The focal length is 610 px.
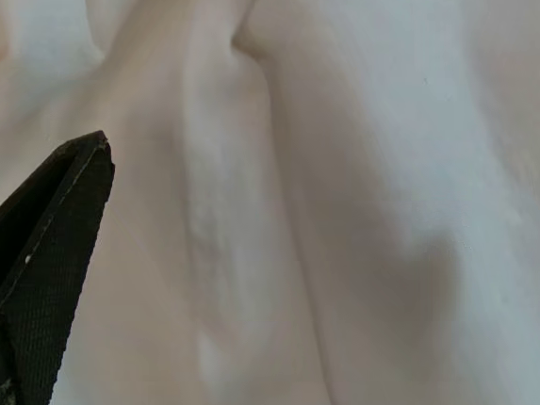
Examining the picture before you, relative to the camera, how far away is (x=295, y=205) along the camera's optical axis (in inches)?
5.80

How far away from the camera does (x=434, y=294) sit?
148 millimetres

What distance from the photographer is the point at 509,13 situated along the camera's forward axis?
156 mm

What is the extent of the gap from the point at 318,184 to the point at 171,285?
4.2 centimetres

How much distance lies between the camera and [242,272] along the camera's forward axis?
14.2 cm

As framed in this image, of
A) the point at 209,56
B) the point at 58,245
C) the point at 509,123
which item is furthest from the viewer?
the point at 509,123

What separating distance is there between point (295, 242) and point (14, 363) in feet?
0.256

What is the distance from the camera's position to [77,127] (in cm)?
14.3

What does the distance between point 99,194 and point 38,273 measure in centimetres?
2.9

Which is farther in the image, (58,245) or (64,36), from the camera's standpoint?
(64,36)

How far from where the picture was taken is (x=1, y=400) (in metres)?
0.080

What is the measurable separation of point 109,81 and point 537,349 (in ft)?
0.415

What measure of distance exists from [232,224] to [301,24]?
1.94 inches

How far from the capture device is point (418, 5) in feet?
0.499

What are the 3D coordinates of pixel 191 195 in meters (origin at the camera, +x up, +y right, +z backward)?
(0.002, -0.018, -0.139)

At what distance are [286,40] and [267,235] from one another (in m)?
0.046

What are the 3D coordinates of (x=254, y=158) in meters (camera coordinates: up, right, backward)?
(0.010, -0.003, -0.141)

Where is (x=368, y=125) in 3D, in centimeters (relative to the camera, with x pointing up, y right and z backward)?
(1.8, 2.4, -14.4)

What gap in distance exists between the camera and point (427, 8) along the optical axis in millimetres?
153

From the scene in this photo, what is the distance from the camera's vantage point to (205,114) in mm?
137

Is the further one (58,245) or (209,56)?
(209,56)

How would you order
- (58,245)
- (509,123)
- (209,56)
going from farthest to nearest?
(509,123)
(209,56)
(58,245)
